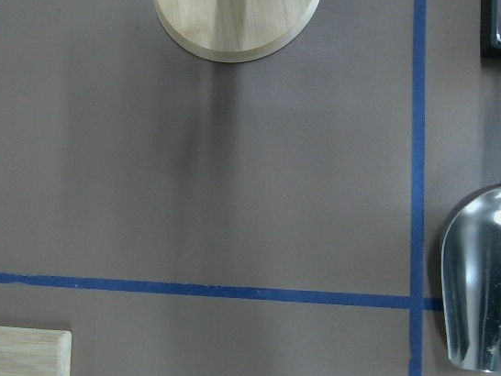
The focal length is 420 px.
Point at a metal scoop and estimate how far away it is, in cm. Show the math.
Pixel: (471, 241)
Edge pixels: (471, 194), (471, 369)
Size in the image = 369 - 194 = 175 px
Physical size ≈ 13.4 cm
Distance from the camera = focal length × physical size / size in the image = 420 × 13.4 / 175 = 32.2 cm
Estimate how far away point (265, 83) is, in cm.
37.0
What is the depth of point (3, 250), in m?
0.394
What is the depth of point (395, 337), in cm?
34.2
